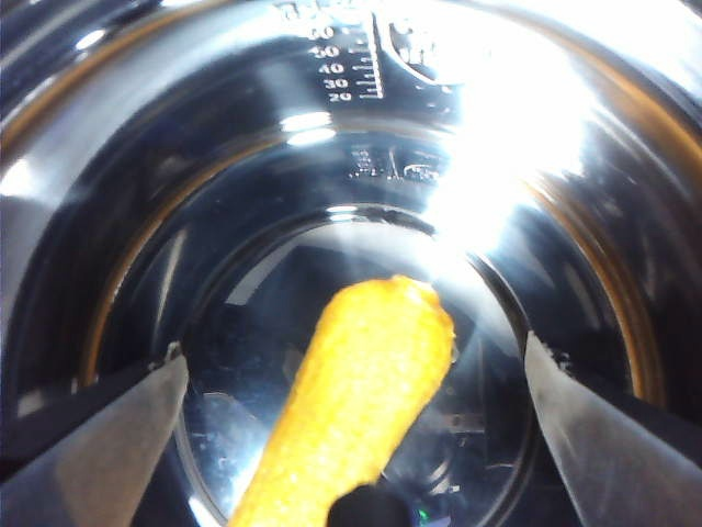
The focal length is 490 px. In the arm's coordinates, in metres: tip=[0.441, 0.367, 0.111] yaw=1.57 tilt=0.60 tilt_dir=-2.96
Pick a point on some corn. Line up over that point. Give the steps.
Corn: pixel (358, 405)
Where the gripper would land: (359, 357)
Error right in the picture: about 0.001 m
Error up in the picture: about -0.012 m
Picture right, in the arm's axes = (cos(yaw), sin(yaw)) = (cos(1.57), sin(1.57)) = (0.001, 1.000)
Picture up, in the arm's axes = (-sin(yaw), cos(yaw)) = (-1.000, 0.001)
Move = error right * picture right + error up * picture up = 0.001 * (0.001, 1.000) + (-0.012) * (-1.000, 0.001) = (0.012, 0.001) m
Target = tip + move = (0.441, 0.367) + (0.012, 0.001) = (0.453, 0.368) m
Length of the move = sqrt(0.012^2 + 0.001^2) = 0.012 m
Already lined up (within 0.02 m)? 0.012 < 0.02, so yes
